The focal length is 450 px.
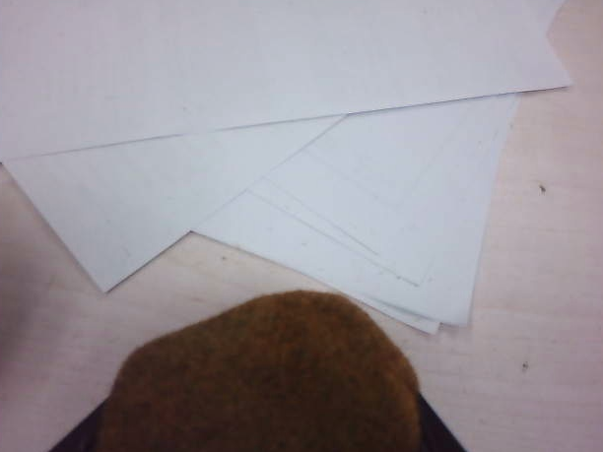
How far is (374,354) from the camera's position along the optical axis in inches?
3.56

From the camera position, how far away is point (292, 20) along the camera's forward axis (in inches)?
8.06

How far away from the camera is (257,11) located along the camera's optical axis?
0.206 meters

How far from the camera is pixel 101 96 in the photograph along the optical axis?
0.179 m

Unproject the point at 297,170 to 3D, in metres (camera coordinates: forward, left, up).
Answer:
(0.169, 0.002, 0.021)

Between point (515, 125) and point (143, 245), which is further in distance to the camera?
point (515, 125)

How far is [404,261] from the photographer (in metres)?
0.154

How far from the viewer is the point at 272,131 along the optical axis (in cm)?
17.6

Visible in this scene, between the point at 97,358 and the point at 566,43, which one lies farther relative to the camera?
the point at 566,43

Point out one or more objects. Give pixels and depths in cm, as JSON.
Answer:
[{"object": "kiwi", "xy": [263, 384], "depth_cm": 8.6}]

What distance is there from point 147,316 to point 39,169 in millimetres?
70

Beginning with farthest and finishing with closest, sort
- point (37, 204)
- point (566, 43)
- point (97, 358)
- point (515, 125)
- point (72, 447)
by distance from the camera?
point (566, 43) → point (515, 125) → point (37, 204) → point (97, 358) → point (72, 447)

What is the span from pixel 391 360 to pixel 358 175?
91 millimetres

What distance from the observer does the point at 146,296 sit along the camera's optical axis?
0.145 m

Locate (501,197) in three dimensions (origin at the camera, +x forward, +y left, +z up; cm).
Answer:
(16.8, -7.5, 1.1)

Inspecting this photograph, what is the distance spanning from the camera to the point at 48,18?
197mm

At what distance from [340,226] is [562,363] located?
8.3cm

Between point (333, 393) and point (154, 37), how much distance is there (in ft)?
0.567
